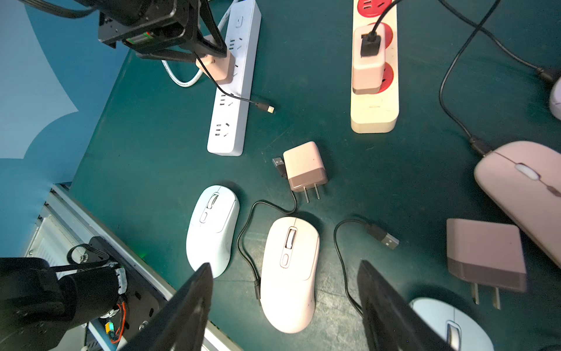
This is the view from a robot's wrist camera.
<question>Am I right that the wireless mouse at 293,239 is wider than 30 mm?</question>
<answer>yes</answer>
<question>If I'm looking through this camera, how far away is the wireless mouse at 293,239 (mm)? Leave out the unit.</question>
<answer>208</answer>
